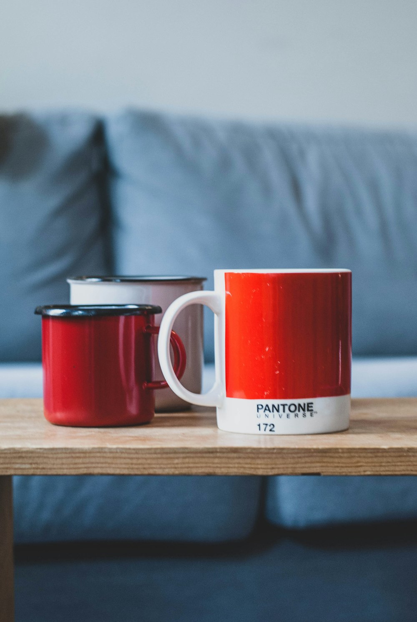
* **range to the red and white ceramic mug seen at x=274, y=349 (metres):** 0.60
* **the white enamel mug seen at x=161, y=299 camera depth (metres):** 0.69
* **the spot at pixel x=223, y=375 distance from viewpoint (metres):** 0.62
